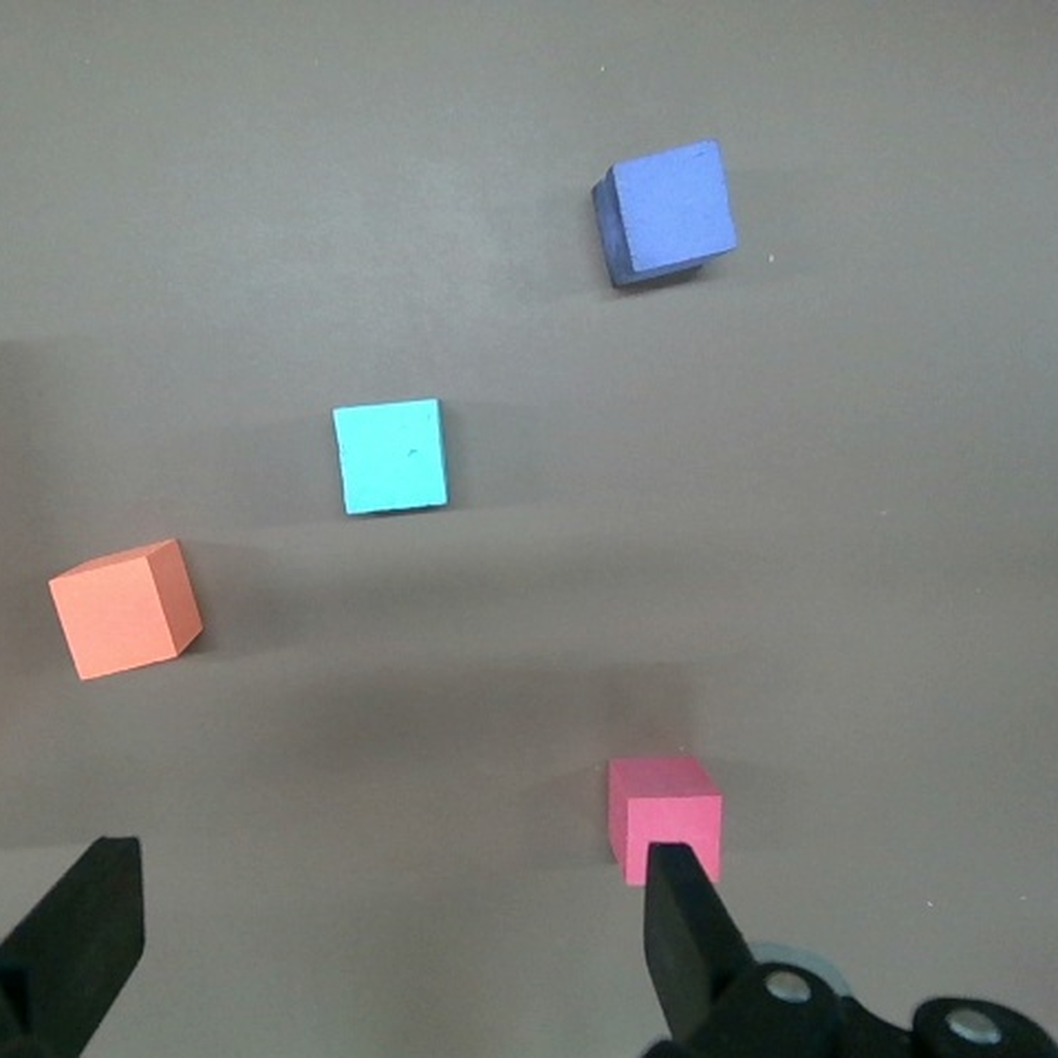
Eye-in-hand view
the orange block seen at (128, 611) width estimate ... 0.076 metres.
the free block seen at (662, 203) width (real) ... 0.074 metres.
